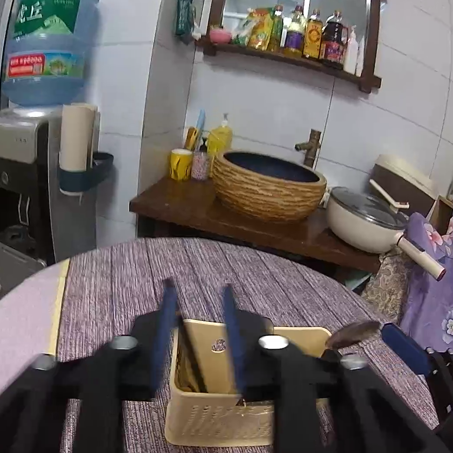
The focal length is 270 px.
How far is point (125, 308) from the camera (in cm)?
40.0
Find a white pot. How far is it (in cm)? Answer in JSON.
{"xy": [367, 219], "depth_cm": 62.9}
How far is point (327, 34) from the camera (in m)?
0.719
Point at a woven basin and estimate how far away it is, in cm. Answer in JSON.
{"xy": [267, 184], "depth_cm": 69.7}
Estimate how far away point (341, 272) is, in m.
0.729
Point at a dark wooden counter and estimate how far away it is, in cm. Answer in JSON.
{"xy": [233, 228], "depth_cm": 73.2}
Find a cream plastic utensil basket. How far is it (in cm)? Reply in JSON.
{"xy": [220, 419], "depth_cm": 17.7}
